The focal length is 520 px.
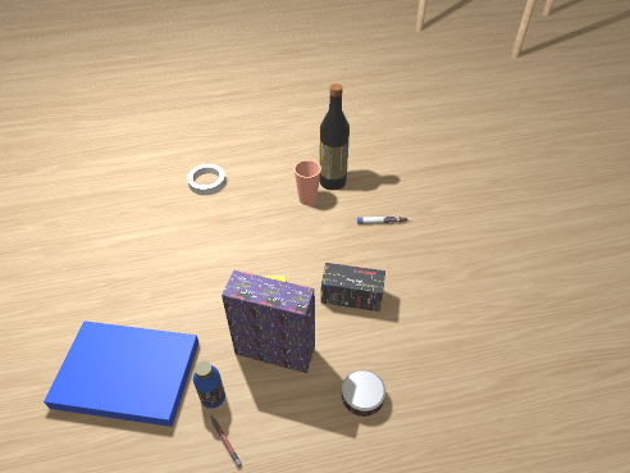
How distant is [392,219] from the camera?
1.350m

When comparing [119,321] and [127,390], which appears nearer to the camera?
[127,390]

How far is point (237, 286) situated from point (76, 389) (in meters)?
0.394

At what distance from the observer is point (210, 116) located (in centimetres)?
168.0

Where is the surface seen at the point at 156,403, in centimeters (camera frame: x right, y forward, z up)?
(-30.5, 99.9, -32.2)

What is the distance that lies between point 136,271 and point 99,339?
0.212 meters

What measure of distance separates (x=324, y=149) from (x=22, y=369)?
2.820 feet

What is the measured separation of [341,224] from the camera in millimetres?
1358

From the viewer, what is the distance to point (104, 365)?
1051mm

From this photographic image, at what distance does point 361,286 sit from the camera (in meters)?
1.136

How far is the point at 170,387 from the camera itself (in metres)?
1.020

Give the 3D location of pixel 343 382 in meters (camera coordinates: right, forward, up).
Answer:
(0.057, 1.030, -0.288)

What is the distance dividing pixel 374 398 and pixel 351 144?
32.39 inches

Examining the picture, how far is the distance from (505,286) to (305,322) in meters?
0.547

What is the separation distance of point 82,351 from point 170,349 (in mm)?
184

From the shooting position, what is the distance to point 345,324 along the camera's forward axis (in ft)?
3.793

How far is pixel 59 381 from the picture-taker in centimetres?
102.8

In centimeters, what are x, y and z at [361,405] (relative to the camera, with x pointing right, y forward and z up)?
(8.9, 99.6, -32.2)

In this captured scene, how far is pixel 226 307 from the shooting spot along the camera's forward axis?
0.971m

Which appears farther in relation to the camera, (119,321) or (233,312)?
(119,321)
